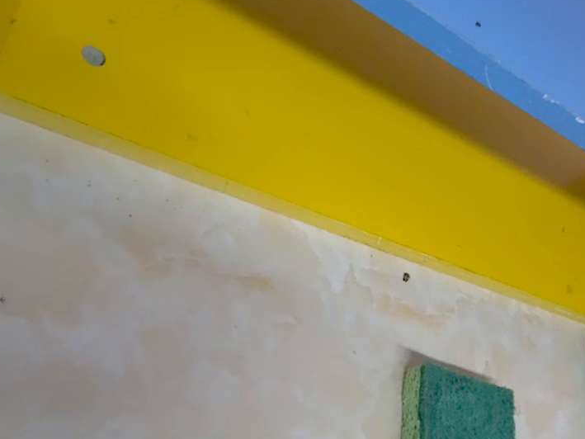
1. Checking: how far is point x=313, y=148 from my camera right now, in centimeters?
33.6 cm.
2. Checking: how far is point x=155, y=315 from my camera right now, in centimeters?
26.6 cm.
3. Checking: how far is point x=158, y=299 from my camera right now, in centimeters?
27.0 cm.
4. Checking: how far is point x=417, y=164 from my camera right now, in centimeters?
37.2 cm.
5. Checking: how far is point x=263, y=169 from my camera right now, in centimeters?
31.3 cm.
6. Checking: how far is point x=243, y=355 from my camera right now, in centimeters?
27.4 cm.
